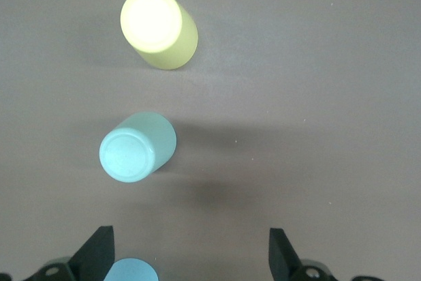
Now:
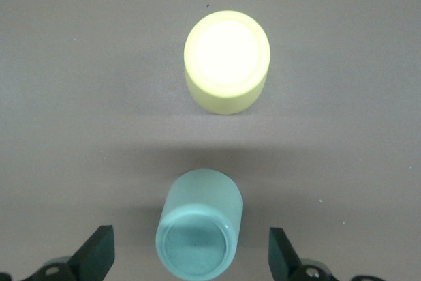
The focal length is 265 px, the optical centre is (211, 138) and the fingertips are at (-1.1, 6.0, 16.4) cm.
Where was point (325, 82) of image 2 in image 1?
[244, 48]
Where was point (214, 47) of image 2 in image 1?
[141, 15]
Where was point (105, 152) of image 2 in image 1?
[70, 94]
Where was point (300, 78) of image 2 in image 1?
[225, 43]
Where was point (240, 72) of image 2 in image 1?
[159, 34]
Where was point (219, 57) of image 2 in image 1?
[144, 22]
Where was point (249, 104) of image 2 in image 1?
[183, 62]
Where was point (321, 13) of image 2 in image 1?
out of view
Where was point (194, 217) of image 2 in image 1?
[127, 136]
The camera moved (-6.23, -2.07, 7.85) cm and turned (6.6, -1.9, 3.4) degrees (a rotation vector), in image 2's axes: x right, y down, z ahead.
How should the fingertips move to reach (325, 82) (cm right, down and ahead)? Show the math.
In image 1: (244, 48)
Lens distortion: small
Without the rotation = (244, 48) rotated by (-6.6, 1.9, -3.4) degrees = (247, 79)
Disparity in x = 247 - 325 = -78 px
Pixels from centre = 247 - 211 = 36 px
Depth = (focal length * move right - pixels from centre * move ahead) / disparity = (265 * (-6.23) - 36 * 7.85) / (-78) = (-1650.95 - 282.6) / (-78) = -1933.55 / (-78) = 24.8 cm
Right of the camera ≈ 10.8 cm
Down from the camera ≈ -5.3 cm
Offset = (right, down, depth) - fingertips = (10.8, -5.3, 24.8) - (-1.1, 6.0, 16.4) = (11.9, -11.3, 8.4) cm
Would closing now pinch that exact spot? no
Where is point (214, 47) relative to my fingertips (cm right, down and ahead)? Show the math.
In image 1: (141, 15)
Lens distortion: small
Without the rotation = (141, 15) rotated by (-6.6, 1.9, -3.4) degrees = (147, 55)
Disparity in x = 147 - 214 = -67 px
Pixels from centre = 147 - 211 = -64 px
Depth = (focal length * move right - pixels from centre * move ahead) / disparity = (265 * (-6.23) - (-64) * 7.85) / (-67) = (-1650.95 - (-502.4)) / (-67) = -1148.55 / (-67) = 17.1 cm
Right of the camera = (x - centre x) * depth / focal length = (214 - 211) * 17.1 / 265 = 0.2 cm
Down from the camera = (y - centre y) * depth / focal length = (47 - 138) * 17.1 / 265 = -5.9 cm
Offset = (right, down, depth) - fingertips = (0.2, -5.9, 17.1) - (-1.1, 6.0, 16.4) = (1.3, -11.9, 0.7) cm
Would closing now pinch that exact spot? no
